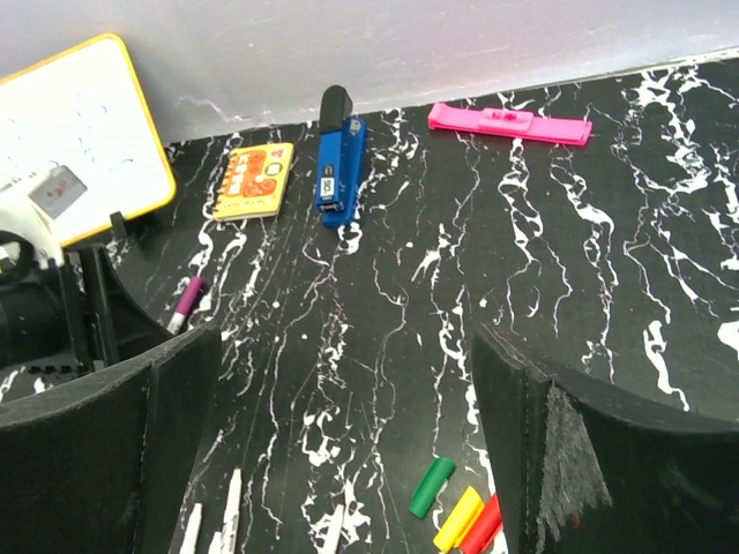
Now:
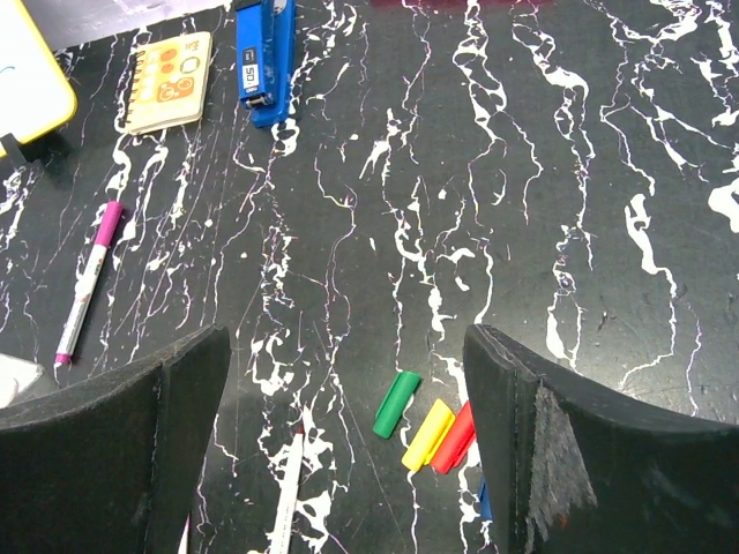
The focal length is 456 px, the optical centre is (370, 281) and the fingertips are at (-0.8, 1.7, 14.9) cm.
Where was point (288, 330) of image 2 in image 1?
[338, 408]
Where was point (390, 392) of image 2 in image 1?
[426, 475]
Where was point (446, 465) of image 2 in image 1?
[473, 550]
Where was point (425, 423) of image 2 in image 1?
[456, 507]
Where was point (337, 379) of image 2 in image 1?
[379, 457]
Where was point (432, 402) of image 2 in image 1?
[464, 488]
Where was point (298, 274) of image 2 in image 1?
[351, 358]
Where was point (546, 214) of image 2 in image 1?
[574, 329]
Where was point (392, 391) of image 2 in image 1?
[428, 475]
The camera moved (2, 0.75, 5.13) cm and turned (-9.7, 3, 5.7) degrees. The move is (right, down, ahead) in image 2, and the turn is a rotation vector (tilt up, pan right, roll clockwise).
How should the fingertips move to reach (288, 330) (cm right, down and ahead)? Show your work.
In image 1: (338, 408)
Lens distortion: small
With the camera's turn undone = (338, 408) rotated by (9.7, -3, -5.7) degrees = (324, 332)
Parallax in x = 324 - 288 = 36 px
Pixels from centre = 324 - 370 = -46 px
Depth = (focal length * move right - pixels from centre * move ahead) / parallax = (456 * 2 - (-46) * 5.13) / 36 = (912 - (-235.98)) / 36 = 1147.98 / 36 = 31.9 cm
Right of the camera = (x - centre x) * depth / focal length = (288 - 370) * 31.9 / 456 = -5.7 cm
Down from the camera = (y - centre y) * depth / focal length = (330 - 281) * 31.9 / 456 = 3.4 cm
From the fingertips = (right, down, depth) - fingertips = (-5.7, 3.4, 31.9) - (-0.8, 1.7, 14.9) = (-4.9, 1.7, 17.0) cm
Is that point where the fingertips would close? no
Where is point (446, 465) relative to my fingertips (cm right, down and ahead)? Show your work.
In image 1: (473, 550)
Lens distortion: small, but there's too little parallax to triangulate reliably
Depth by eye: about 25.0 cm
Right of the camera = (x - centre x) * depth / focal length = (446 - 370) * 25.0 / 456 = 4.2 cm
Down from the camera = (y - centre y) * depth / focal length = (465 - 281) * 25.0 / 456 = 10.1 cm
From the fingertips = (right, down, depth) - fingertips = (4.2, 10.1, 25.0) - (-0.8, 1.7, 14.9) = (5.0, 8.4, 10.1) cm
Is that point where the fingertips would close? no
